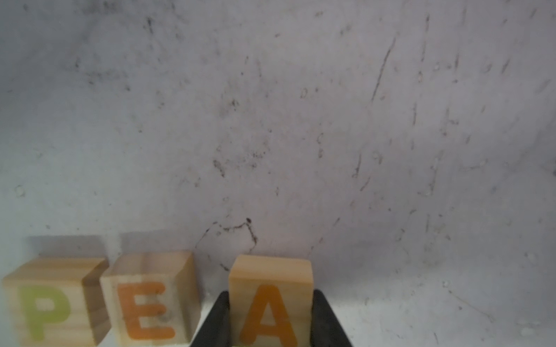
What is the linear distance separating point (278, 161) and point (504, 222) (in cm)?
9.6

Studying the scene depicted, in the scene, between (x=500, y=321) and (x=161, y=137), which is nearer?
(x=161, y=137)

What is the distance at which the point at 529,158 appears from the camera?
0.093 m

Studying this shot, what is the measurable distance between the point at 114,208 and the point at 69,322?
0.139 ft

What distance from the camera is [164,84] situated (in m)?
0.083

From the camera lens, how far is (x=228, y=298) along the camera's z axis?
0.288 feet

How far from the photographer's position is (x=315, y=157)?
9.1 centimetres

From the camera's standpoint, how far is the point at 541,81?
3.42 inches

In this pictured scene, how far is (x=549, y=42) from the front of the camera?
8.4 centimetres

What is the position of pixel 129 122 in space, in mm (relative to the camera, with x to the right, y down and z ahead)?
(-55, -18, 86)

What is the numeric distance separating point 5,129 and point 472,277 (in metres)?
0.196

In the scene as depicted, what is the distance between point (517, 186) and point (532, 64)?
0.140ft

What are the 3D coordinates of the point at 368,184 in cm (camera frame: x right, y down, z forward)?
(3.5, 0.4, 9.4)

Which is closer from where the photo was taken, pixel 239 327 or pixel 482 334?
pixel 239 327

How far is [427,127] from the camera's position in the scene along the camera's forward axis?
9.0cm

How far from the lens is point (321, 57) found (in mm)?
83

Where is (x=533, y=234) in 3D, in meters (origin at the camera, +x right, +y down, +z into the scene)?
(0.106, 0.024, 0.101)

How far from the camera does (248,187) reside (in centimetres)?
9.3

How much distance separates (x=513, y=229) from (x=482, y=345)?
2.18 inches

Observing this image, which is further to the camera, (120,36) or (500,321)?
(500,321)

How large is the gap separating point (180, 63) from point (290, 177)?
0.181 ft
